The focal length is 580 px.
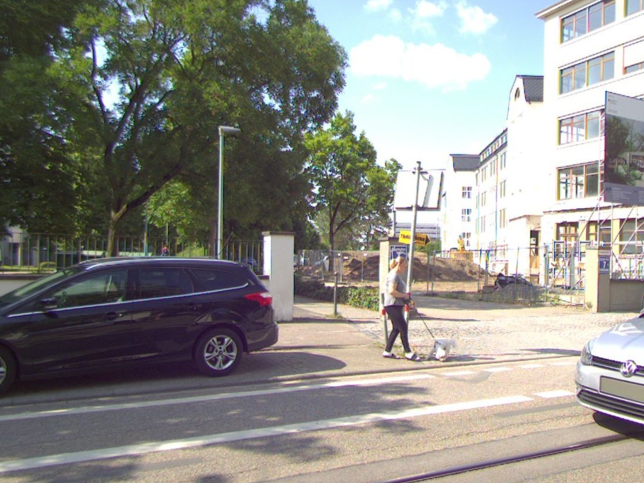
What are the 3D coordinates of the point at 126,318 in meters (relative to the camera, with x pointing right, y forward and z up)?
(-2.34, 7.21, -0.90)

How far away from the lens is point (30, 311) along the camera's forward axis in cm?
679

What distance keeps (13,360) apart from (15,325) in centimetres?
42

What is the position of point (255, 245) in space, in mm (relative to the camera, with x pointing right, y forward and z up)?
(-1433, 12959, -94)

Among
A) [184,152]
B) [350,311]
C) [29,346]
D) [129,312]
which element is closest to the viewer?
[29,346]

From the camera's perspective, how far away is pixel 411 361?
8.70m

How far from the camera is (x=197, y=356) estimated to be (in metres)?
7.82

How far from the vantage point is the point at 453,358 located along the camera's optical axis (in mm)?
9027

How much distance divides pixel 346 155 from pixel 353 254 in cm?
926

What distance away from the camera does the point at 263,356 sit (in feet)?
28.9

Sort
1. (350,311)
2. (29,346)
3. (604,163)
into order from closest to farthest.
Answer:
(29,346) → (350,311) → (604,163)

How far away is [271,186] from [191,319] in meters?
11.5

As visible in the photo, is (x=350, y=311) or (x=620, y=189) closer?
(x=350, y=311)

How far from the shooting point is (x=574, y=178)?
47525 millimetres

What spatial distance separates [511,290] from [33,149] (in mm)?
18321

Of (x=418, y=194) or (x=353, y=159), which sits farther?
(x=353, y=159)

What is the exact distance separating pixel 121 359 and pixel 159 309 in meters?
0.72

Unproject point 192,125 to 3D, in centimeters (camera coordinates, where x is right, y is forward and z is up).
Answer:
(-425, 1990, 369)

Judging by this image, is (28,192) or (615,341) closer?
(615,341)

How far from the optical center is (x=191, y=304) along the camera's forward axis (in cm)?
755

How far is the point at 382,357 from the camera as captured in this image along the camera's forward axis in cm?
903

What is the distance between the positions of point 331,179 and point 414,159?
111 feet

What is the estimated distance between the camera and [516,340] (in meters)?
11.1
